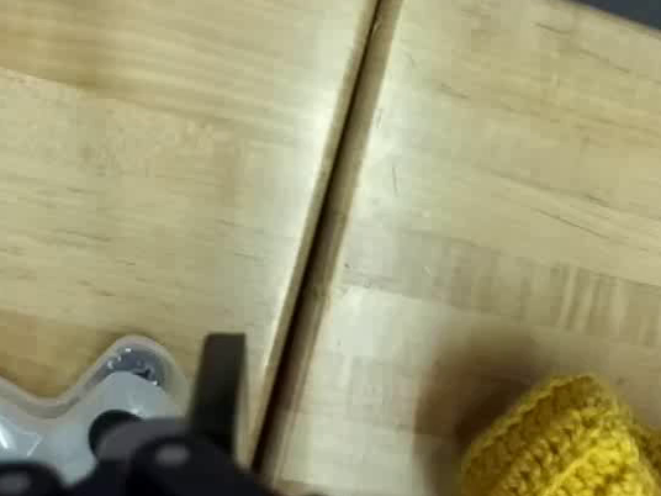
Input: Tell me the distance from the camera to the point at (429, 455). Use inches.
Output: About 14.1 inches
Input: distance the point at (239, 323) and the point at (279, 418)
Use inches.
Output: About 1.6 inches
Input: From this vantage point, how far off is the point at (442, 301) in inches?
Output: About 13.8 inches
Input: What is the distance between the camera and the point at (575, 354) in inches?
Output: About 14.6 inches
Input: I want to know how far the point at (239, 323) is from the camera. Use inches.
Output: About 12.9 inches
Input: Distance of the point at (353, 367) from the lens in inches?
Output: About 13.6 inches
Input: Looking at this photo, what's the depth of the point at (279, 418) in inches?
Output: About 13.5 inches
